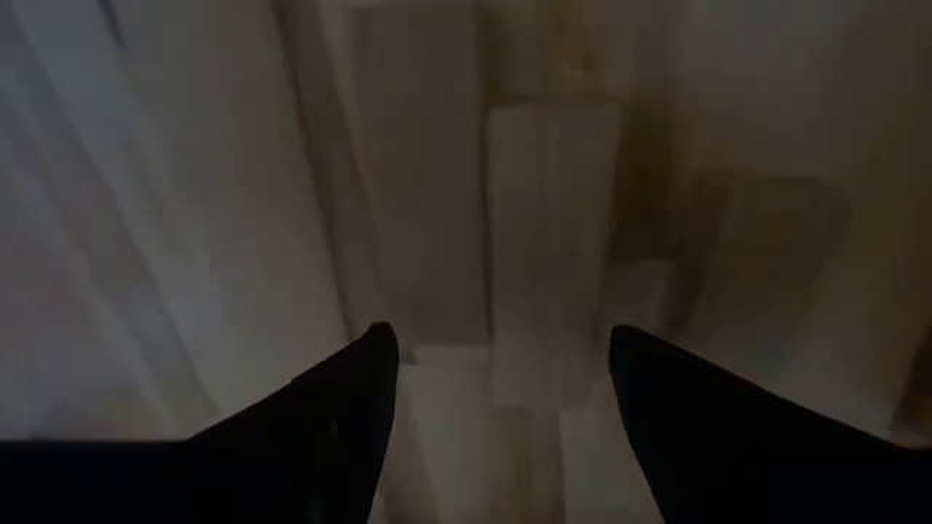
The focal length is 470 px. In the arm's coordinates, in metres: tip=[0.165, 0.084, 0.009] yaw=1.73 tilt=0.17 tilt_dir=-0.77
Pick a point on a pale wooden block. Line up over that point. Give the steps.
Pale wooden block: pixel (551, 249)
Going straight down, the gripper lands at: (516, 308)
Gap right in the image ≈ 0.008 m
Gap up in the image ≈ 0.019 m
Image right, in the arm's axes = (cos(yaw), sin(yaw)) = (cos(1.73), sin(1.73)) = (-0.159, 0.987)
Image up, in the arm's axes = (-sin(yaw), cos(yaw)) = (-0.987, -0.159)
Move = gap right × image right + gap up × image up = 0.008 × (-0.159, 0.987) + 0.019 × (-0.987, -0.159) = (-0.020, 0.005) m
Target = tip + move = (0.165, 0.084) + (-0.020, 0.005) = (0.145, 0.089) m
Length of the move = √((-0.020)² + 0.005²) = 0.021 m
Lined up to begin with (within 0.02 m)? 0.021 ≥ 0.02, so no
